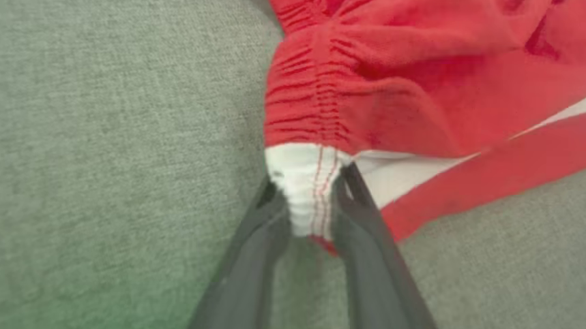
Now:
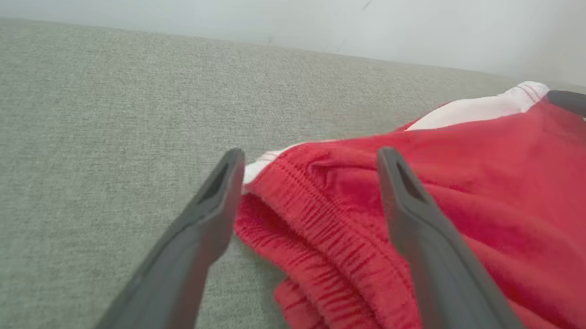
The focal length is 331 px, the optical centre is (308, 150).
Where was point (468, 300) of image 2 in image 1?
on the gripper
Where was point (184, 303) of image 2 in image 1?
on the gripper
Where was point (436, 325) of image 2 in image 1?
on the gripper
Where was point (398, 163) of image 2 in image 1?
moved
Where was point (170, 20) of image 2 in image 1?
out of view
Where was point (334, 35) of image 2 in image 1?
out of view
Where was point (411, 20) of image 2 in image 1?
out of view
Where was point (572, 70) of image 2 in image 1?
out of view
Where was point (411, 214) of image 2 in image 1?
on the gripper
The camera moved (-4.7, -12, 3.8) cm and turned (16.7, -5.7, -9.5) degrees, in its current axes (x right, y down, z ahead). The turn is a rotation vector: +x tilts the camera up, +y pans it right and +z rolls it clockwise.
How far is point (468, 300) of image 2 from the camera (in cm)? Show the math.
In image 1: it moves with the camera, so can't triangulate
Estimated depth ≈ 6.0 cm
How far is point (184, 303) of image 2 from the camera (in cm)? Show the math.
In image 1: it moves with the camera, so can't triangulate
Estimated depth ≈ 6.7 cm
